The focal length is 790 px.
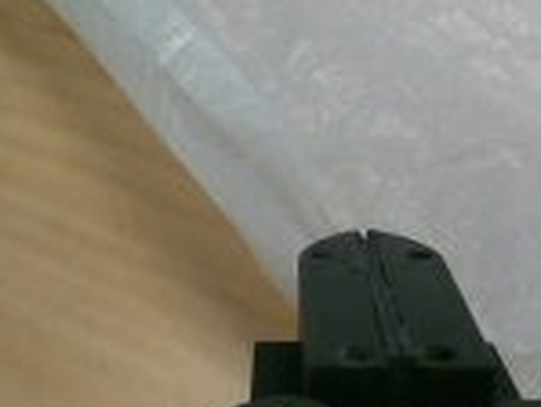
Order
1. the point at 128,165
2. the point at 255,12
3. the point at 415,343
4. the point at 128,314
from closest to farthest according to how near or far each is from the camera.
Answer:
the point at 415,343 → the point at 128,314 → the point at 128,165 → the point at 255,12

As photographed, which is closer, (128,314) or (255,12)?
(128,314)

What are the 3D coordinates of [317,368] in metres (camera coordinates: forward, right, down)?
(0.077, 0.005, 0.016)

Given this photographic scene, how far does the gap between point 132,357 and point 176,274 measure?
18 millimetres

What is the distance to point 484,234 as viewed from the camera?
0.138m

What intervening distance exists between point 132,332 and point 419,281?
2.48 inches

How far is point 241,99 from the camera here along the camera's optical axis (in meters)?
0.167

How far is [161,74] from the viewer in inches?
6.89

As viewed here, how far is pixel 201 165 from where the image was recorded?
0.162 meters

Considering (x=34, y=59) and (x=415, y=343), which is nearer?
(x=415, y=343)

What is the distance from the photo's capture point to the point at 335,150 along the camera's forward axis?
160 mm

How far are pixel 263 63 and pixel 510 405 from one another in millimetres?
117

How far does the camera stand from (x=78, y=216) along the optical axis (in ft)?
0.518

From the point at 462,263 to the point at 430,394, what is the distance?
6.1 centimetres

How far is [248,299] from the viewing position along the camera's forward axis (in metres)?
0.142

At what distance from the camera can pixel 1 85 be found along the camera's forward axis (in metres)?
0.186

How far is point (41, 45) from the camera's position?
0.195m

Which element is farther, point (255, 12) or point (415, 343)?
point (255, 12)

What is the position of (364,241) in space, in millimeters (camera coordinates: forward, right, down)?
(117, 14, 6)

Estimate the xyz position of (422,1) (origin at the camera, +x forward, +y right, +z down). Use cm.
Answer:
(18.8, 3.6, -4.7)

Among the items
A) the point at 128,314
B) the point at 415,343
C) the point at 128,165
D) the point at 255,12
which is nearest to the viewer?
the point at 415,343

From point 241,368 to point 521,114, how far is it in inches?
3.13
